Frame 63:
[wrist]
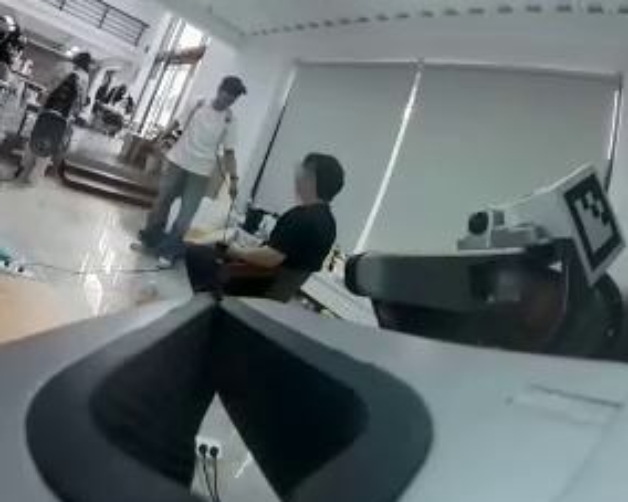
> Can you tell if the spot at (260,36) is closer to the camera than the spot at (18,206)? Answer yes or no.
no
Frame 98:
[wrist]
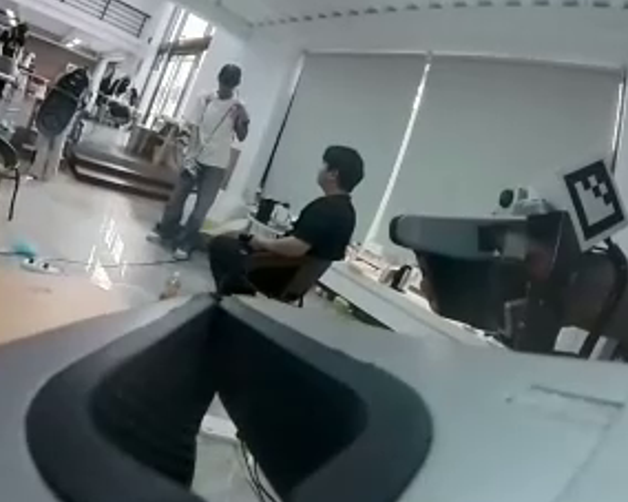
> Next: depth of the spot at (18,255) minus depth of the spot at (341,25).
-1.99 metres
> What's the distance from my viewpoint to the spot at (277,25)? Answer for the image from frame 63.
3.78 metres
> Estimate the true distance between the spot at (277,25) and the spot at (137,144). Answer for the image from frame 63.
3.01 metres
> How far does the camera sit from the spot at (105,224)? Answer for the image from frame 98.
2.51 metres
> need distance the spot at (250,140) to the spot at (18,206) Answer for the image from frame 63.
2.97 metres
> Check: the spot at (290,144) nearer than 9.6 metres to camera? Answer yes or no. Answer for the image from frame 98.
yes
